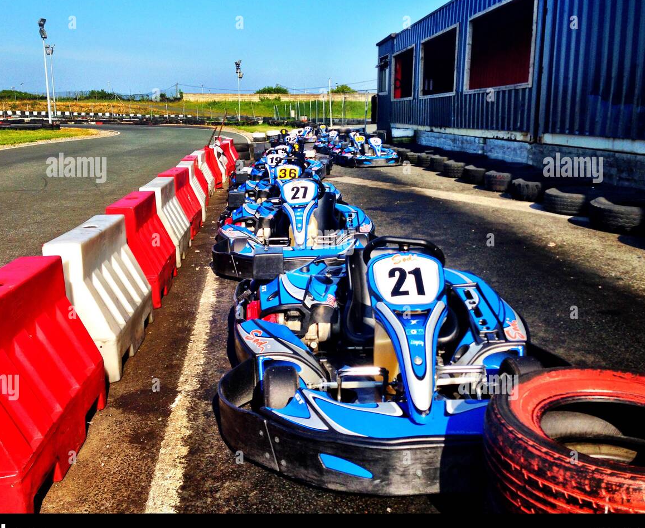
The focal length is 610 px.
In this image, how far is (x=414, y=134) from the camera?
80.5ft

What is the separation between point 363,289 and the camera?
12.1ft

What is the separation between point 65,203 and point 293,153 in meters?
4.39

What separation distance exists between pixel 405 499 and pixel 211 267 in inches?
179

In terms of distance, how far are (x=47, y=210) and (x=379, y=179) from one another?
822 cm

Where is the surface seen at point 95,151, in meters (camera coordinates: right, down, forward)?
(-8.19, -4.04, 22.13)

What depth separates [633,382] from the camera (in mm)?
2437

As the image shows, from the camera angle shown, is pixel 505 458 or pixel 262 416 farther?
pixel 262 416

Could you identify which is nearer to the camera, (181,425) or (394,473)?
(394,473)

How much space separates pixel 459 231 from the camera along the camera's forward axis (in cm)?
863

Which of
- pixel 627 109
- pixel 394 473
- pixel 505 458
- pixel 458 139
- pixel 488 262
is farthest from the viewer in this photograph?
pixel 458 139

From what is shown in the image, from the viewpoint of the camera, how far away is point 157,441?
313cm

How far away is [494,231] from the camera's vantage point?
28.0 feet

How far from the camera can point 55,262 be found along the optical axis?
132 inches

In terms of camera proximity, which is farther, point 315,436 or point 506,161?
point 506,161

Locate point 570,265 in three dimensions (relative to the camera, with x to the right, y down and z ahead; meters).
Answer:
(2.71, 0.02, 6.68)

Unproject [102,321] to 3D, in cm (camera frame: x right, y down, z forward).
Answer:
(-131, 34, 365)

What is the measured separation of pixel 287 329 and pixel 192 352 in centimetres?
107

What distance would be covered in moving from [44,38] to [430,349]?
41894 millimetres

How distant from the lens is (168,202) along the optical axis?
271 inches

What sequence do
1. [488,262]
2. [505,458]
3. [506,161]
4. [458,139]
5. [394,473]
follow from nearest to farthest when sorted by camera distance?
[505,458] < [394,473] < [488,262] < [506,161] < [458,139]

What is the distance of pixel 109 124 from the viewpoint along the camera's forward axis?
51560 millimetres
